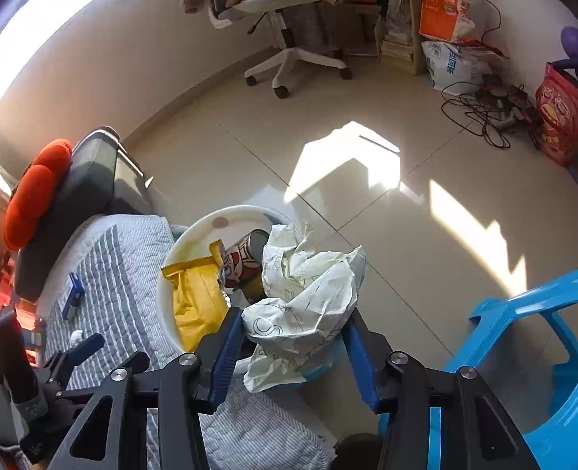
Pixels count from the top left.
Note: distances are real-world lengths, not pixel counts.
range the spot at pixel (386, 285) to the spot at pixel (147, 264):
0.47 m.
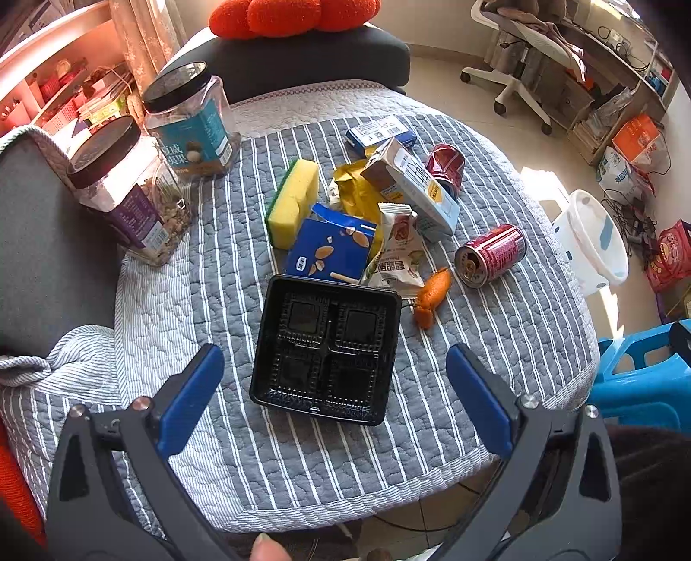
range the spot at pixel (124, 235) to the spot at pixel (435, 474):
0.41 m.
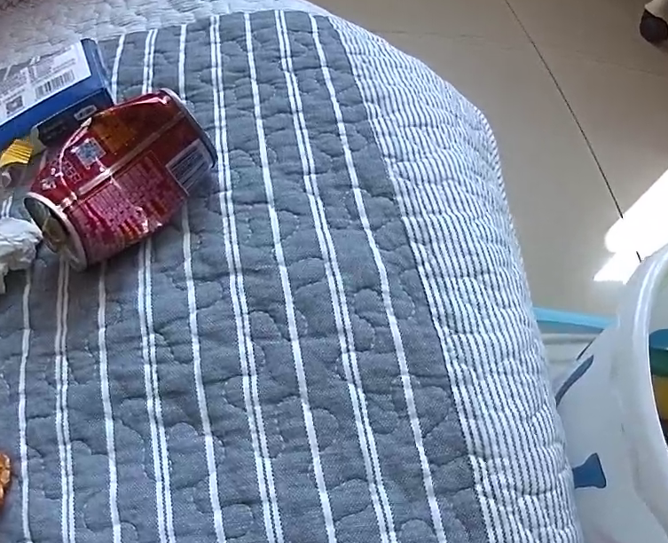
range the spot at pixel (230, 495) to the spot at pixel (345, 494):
0.05 m.
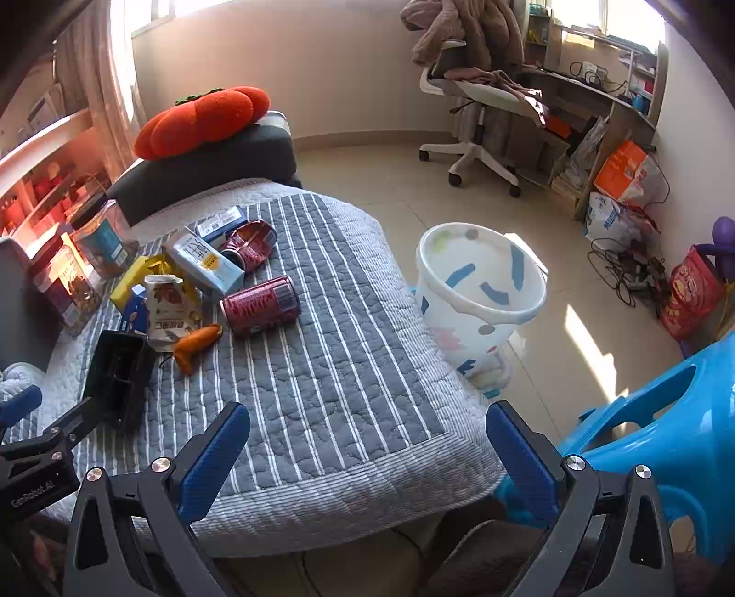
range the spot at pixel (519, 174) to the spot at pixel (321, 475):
1.77 m.
